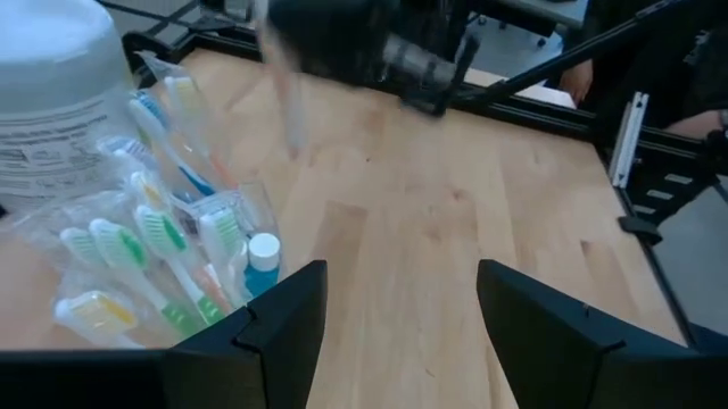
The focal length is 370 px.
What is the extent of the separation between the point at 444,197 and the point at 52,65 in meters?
0.402

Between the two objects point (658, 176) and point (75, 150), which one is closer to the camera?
point (75, 150)

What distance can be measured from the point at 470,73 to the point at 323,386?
64.3cm

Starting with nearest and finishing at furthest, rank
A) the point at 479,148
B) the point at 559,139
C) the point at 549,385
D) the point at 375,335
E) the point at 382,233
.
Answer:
the point at 549,385
the point at 375,335
the point at 382,233
the point at 479,148
the point at 559,139

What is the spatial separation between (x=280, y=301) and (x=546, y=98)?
0.780 m

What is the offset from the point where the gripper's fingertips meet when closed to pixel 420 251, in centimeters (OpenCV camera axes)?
(5.0, 3.0, 30.7)

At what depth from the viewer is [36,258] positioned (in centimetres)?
33.3

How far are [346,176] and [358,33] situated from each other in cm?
28.2

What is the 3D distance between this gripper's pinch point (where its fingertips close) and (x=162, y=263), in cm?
13.8

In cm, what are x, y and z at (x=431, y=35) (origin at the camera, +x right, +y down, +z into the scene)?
(3.9, -10.3, 21.9)

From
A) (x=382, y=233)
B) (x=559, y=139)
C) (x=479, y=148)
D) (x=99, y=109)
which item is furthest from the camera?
(x=559, y=139)

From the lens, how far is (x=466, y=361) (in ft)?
1.112

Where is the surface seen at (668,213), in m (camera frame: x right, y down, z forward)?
(0.605, 0.010, 0.731)

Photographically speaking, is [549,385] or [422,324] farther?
[422,324]

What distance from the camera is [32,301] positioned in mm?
308

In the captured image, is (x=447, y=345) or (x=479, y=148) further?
(x=479, y=148)

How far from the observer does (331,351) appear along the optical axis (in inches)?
12.76

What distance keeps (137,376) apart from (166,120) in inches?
9.85

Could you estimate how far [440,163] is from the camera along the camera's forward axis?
53.4 centimetres

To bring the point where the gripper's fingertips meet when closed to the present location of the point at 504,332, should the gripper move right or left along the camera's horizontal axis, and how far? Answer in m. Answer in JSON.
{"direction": "right", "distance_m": 0.023}

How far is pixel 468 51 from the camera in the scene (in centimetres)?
21.9

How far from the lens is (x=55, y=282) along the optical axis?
32.2cm

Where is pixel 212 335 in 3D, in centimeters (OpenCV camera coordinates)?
(-2.7, 2.2, 6.3)

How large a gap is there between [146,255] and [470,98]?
1.908 feet

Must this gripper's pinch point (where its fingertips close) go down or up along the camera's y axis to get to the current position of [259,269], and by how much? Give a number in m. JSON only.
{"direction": "down", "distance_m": 0.027}

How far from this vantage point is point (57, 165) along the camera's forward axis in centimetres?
22.5

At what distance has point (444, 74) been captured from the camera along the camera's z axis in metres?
0.224
